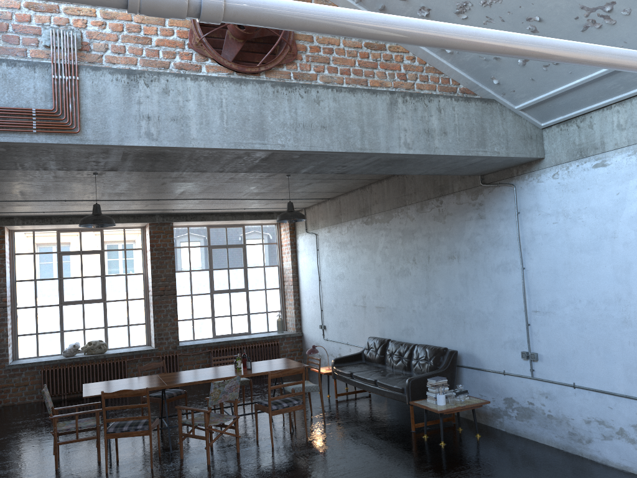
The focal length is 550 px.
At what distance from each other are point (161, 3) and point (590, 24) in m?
4.40

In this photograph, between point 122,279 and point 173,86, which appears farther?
point 122,279

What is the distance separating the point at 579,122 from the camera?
6059 mm

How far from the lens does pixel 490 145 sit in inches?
245

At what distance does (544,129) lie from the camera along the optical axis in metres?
6.52

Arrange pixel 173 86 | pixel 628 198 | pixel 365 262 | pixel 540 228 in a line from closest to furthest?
1. pixel 173 86
2. pixel 628 198
3. pixel 540 228
4. pixel 365 262

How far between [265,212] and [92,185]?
216 inches

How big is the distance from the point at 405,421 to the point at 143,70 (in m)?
6.02

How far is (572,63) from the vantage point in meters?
2.38

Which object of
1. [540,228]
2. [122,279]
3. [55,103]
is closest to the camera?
[55,103]

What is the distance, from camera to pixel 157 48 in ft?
16.2

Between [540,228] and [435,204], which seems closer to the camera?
[540,228]

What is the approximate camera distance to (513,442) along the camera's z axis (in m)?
6.84

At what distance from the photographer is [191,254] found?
13.9 metres

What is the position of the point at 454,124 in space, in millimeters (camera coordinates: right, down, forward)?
(1488, -1250, 6039)

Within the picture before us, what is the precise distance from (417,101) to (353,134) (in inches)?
34.9

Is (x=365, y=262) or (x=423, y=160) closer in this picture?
(x=423, y=160)

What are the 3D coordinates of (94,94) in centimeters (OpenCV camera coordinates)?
(-186, -120, 459)

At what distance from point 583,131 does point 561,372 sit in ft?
9.03

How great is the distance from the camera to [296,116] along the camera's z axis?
530 cm

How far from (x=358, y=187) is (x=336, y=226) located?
132cm

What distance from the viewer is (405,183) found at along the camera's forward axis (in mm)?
9306

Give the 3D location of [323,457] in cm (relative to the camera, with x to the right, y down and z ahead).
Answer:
(6, 267, 677)
